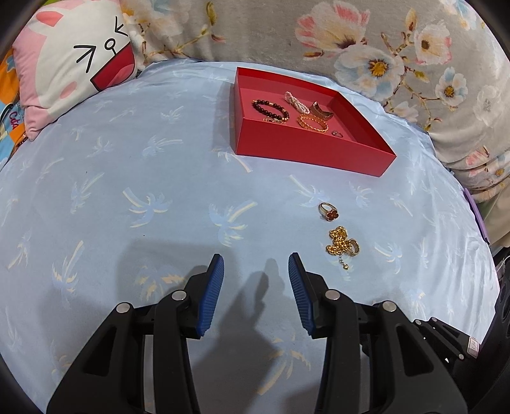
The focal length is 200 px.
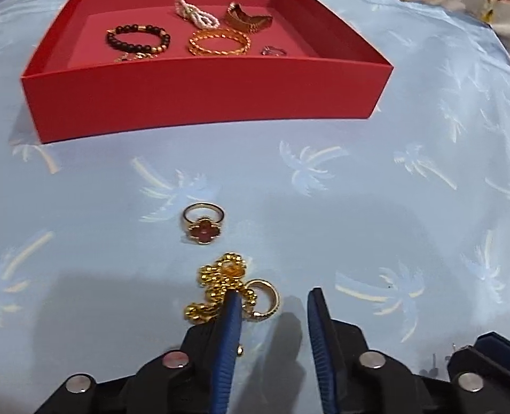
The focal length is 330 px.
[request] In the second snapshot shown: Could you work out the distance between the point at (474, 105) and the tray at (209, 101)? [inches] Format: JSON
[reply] {"value_in": 12.3}
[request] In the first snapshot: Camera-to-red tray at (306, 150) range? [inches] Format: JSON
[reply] {"value_in": 8.9}
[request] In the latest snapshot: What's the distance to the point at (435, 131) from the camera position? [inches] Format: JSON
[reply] {"value_in": 9.9}
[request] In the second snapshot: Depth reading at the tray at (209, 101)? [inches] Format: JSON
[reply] {"value_in": 7.5}
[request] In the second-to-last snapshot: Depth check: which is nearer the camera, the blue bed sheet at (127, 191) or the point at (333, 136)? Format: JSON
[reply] {"value": "blue bed sheet at (127, 191)"}
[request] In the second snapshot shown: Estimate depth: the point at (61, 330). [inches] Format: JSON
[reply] {"value_in": 4.4}
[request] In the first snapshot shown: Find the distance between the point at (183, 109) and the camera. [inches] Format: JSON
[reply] {"value_in": 10.6}
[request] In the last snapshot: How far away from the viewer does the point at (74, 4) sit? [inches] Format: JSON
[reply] {"value_in": 9.4}
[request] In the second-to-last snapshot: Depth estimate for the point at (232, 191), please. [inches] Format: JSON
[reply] {"value_in": 7.4}
